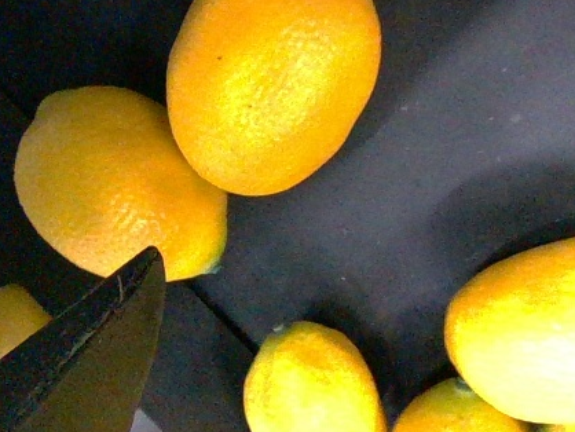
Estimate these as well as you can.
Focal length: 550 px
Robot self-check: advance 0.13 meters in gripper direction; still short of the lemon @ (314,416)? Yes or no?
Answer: no
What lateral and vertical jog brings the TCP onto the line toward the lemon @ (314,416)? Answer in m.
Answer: left by 0.019 meters, down by 0.122 meters
